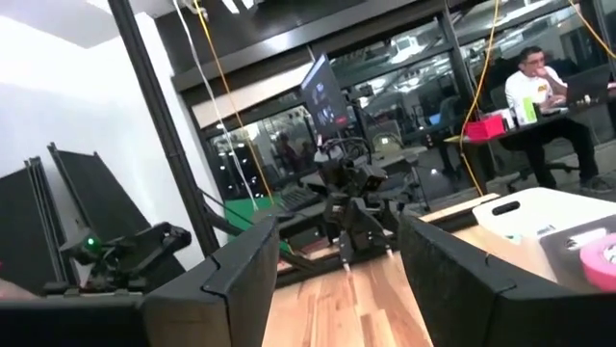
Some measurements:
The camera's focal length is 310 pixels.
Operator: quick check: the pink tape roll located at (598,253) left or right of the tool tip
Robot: Right.
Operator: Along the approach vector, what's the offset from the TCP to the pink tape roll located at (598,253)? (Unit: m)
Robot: 0.205 metres.
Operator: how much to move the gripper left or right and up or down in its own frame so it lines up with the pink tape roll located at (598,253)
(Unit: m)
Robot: Right: 0.316 metres, down: 0.154 metres.
